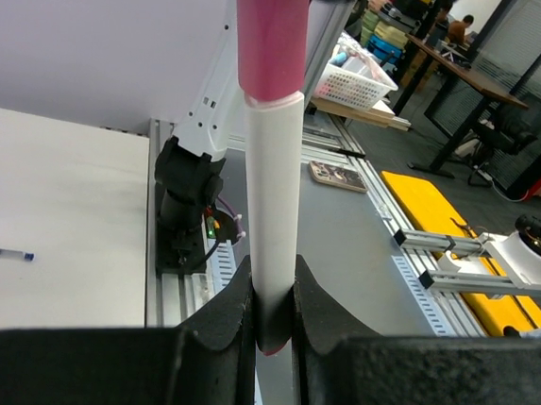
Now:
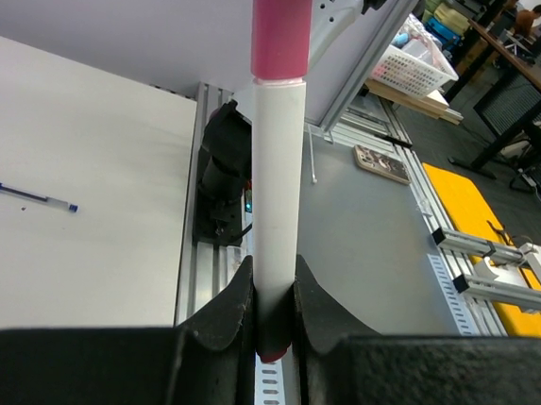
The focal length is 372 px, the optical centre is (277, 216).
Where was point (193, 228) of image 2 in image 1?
[155, 261]
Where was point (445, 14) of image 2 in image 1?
[384, 31]
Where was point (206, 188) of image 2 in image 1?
[165, 220]
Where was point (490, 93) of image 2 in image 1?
[437, 99]
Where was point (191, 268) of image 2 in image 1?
[157, 300]
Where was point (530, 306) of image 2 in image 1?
[495, 292]
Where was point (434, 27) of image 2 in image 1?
[376, 44]
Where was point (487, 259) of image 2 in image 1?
[449, 253]
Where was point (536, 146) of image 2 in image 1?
[486, 143]
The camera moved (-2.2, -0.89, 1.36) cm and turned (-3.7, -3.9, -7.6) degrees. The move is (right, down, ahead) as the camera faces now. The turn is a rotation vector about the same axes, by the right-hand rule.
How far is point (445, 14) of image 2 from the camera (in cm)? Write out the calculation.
In image 1: (384, 31)
Lens distortion: small
Without the rotation = (384, 31) rotated by (3.7, 3.9, 7.6) degrees = (443, 14)
Disparity in x = 443 - 445 = -2 px, too small to triangulate
Depth ≈ 402.4 cm
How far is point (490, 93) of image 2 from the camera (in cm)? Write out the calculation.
In image 1: (437, 99)
Lens distortion: small
Without the rotation = (437, 99) rotated by (3.7, 3.9, 7.6) degrees = (489, 93)
Disparity in x = 489 - 490 = -1 px, too small to triangulate
Depth ≈ 412.7 cm
